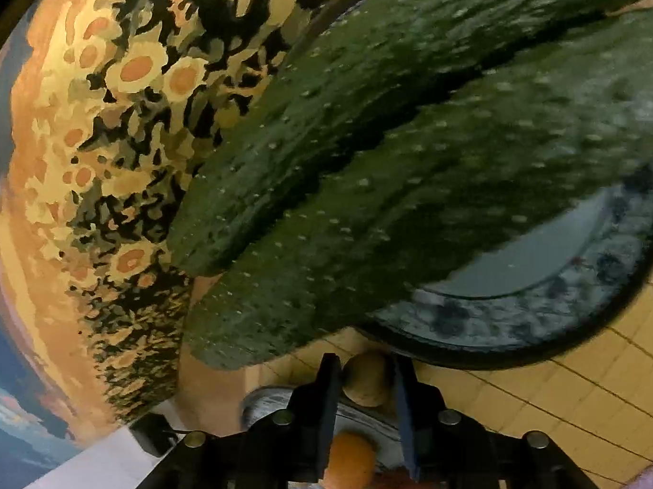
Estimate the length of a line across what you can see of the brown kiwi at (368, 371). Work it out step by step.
Real span ≈ 2.5 cm
Edge pixels: (365, 407), (370, 350)
Apparent span = √((370 - 365)² + (407 - 350)²) = 57 px
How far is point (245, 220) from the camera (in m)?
0.07
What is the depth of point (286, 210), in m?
0.07
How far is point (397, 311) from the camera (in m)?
0.11
